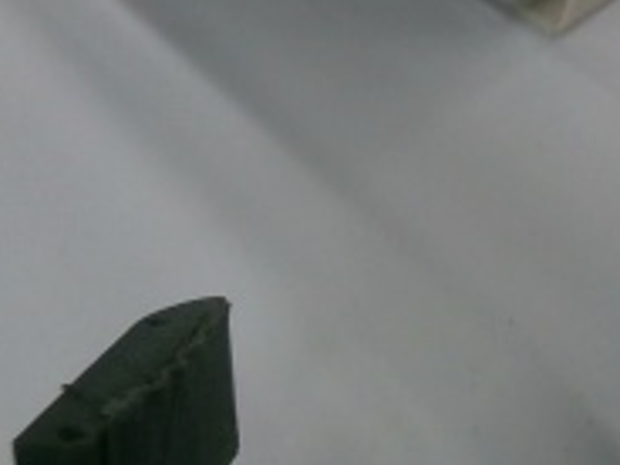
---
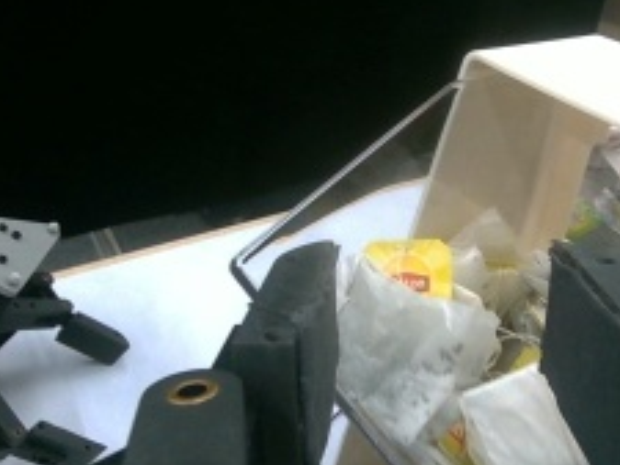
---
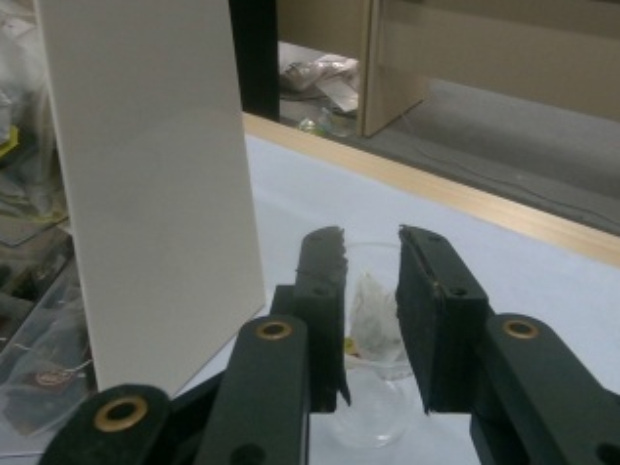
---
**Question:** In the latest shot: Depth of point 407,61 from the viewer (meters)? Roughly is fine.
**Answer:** 1.56m

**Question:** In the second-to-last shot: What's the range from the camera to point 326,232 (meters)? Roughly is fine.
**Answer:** 0.19m

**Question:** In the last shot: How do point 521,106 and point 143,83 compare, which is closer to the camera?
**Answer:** point 143,83

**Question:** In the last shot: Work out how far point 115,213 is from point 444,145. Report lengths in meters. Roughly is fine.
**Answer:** 1.79m

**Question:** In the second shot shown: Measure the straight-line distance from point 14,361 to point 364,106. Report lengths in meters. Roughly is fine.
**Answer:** 0.95m

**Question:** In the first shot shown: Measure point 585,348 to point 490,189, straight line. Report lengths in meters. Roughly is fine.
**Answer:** 0.04m

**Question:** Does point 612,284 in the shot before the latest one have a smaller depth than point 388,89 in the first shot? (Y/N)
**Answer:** Y

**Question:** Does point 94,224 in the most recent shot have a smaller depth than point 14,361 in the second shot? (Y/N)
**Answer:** Y

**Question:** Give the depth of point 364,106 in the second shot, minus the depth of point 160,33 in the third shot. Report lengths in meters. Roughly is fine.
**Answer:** 1.08m

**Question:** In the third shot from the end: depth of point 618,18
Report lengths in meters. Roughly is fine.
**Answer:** 0.18m

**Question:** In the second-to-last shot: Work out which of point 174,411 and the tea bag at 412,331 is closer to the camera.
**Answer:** point 174,411

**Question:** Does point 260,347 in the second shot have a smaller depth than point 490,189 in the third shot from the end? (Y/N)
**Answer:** Y

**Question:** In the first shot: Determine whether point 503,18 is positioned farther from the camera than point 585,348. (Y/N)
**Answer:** Y

